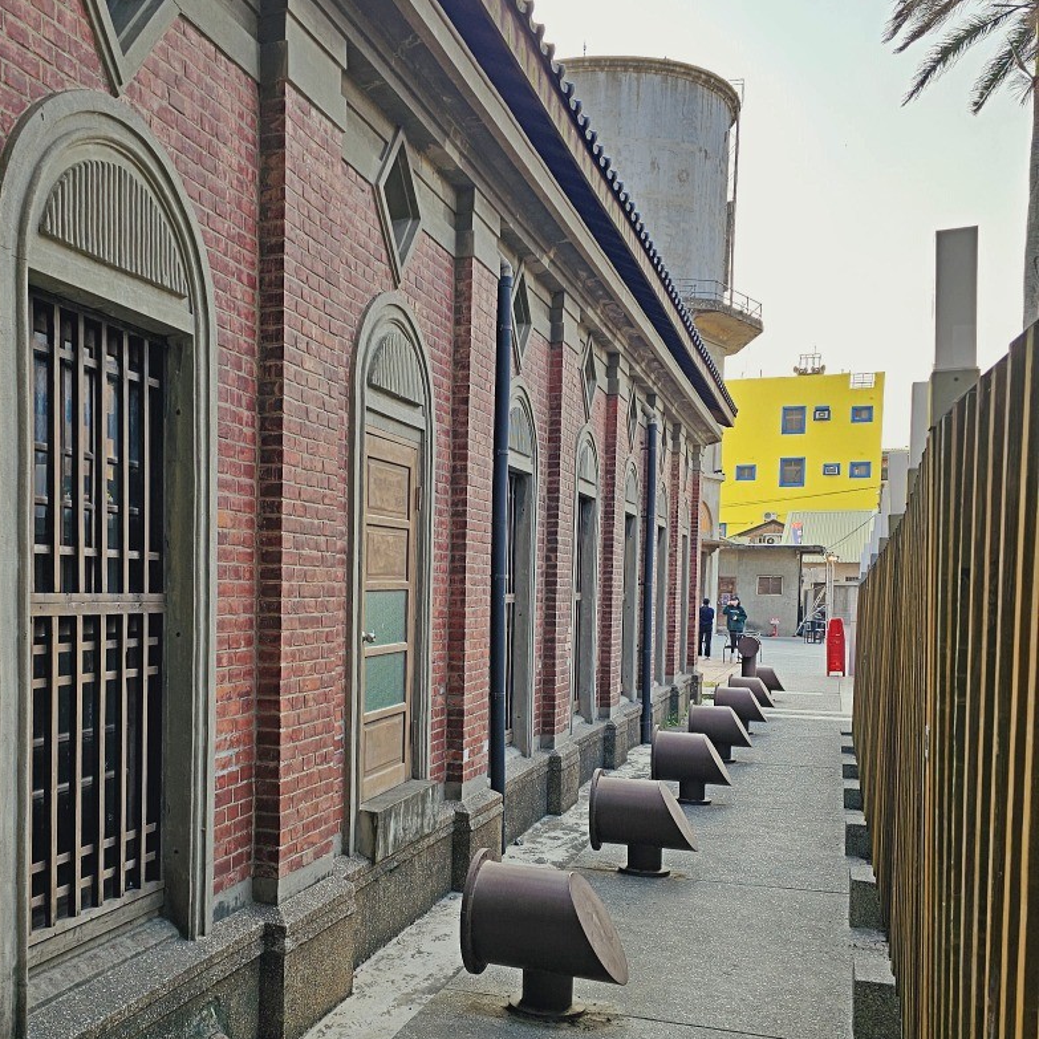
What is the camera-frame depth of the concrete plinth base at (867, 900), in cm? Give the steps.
Edge pixels: (861, 861), (866, 929)
Physical size across the view ≈ 33.2 cm
Apparent size = √((866 - 861)² + (929 - 861)²) = 68 px
Focal length ≈ 1190 px
Depth = focal length × physical size / apparent size = 1190 × 33.2 / 68 = 581.0 cm
